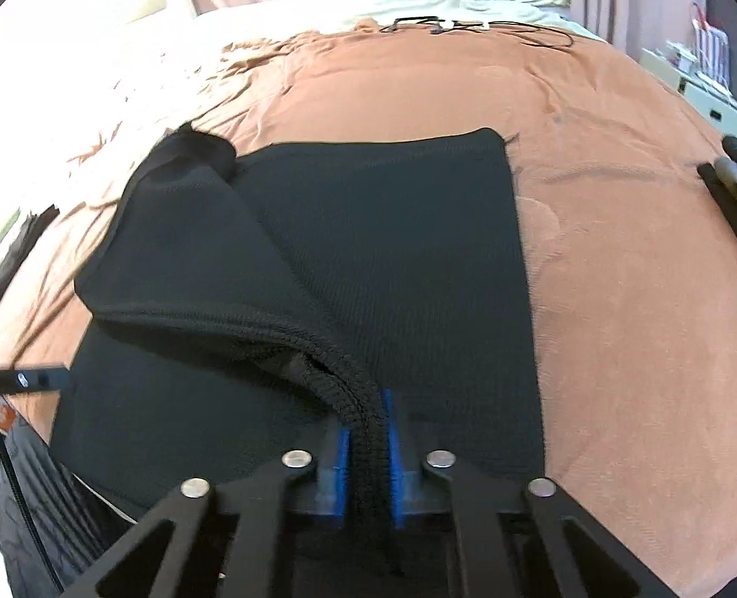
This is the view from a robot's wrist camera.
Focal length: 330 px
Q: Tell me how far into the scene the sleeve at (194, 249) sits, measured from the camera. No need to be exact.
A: 18 centimeters
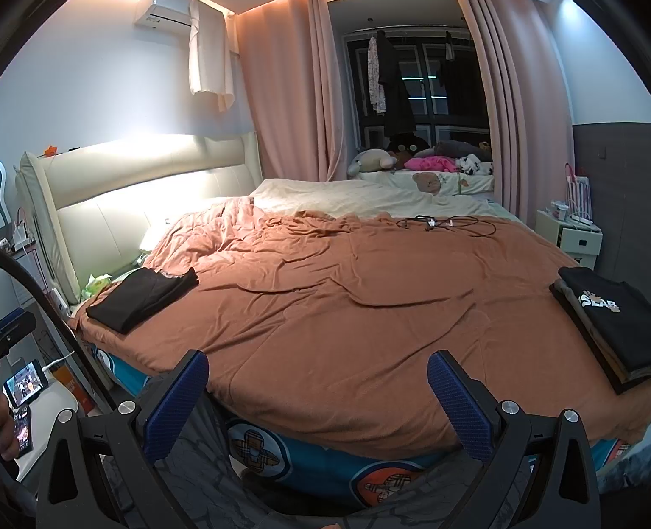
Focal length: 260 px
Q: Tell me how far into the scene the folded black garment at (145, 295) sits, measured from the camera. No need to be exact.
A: 62 centimeters
